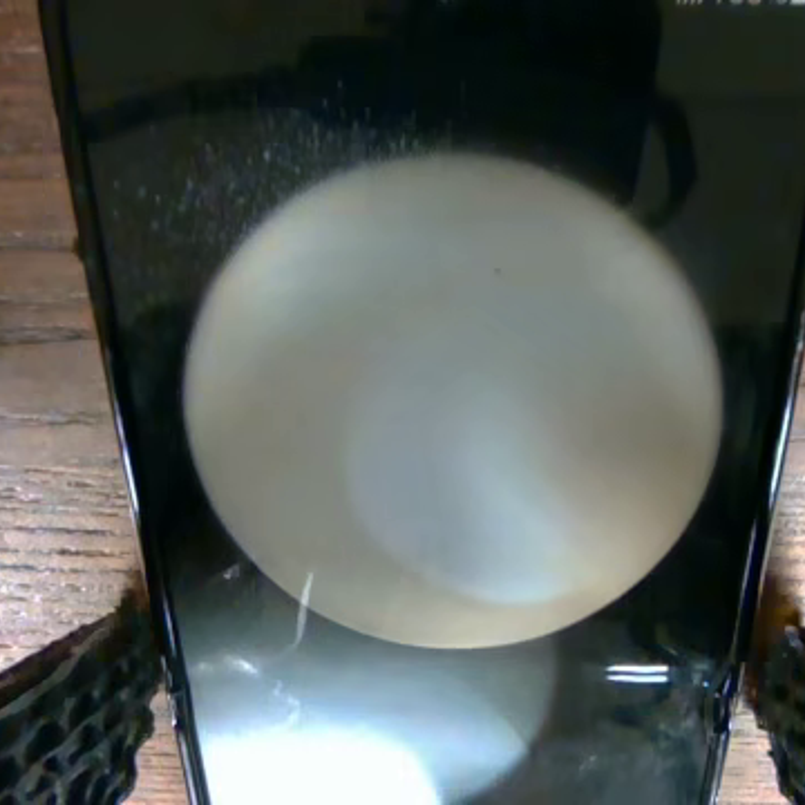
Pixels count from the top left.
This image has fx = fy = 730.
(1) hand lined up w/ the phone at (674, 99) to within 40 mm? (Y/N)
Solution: N
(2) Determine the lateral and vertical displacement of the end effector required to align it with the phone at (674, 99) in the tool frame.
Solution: Move the gripper 20 mm right and 68 mm up.
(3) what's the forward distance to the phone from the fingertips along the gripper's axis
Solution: 5 mm more.
